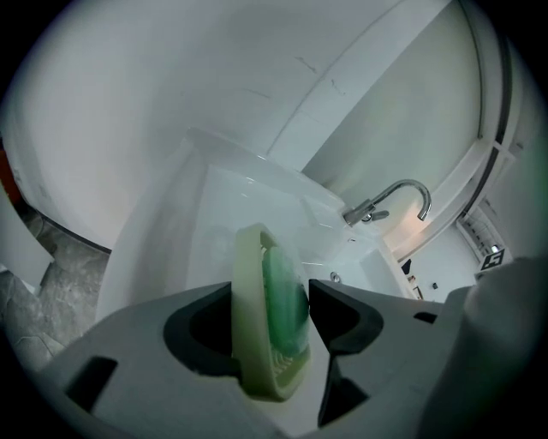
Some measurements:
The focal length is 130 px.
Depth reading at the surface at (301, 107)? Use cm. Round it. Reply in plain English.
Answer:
Maybe 20 centimeters.
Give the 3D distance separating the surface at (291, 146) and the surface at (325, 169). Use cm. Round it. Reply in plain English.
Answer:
Estimated: 27 centimeters.
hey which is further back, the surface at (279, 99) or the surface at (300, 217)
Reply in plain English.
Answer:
the surface at (300, 217)
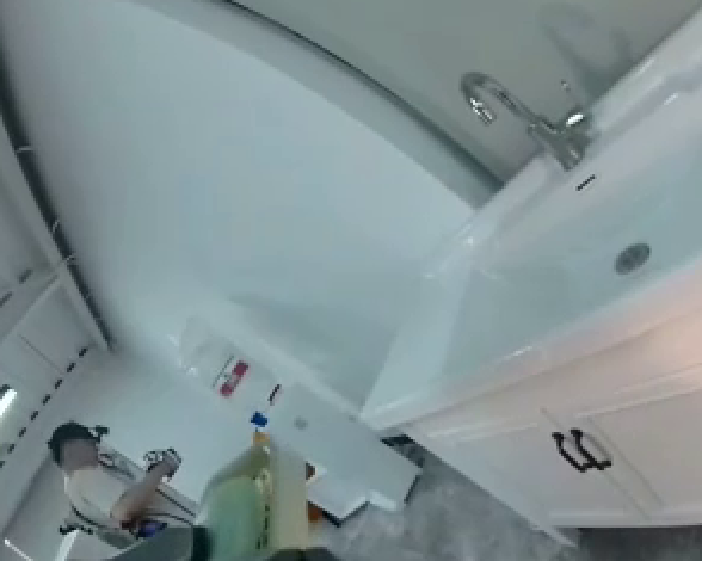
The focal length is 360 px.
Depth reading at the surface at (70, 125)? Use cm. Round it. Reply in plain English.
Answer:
Maybe 128 centimeters.
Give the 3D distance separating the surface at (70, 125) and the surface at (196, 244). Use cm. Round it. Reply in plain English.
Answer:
Estimated: 78 centimeters.
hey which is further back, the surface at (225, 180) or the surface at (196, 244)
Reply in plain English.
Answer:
the surface at (196, 244)
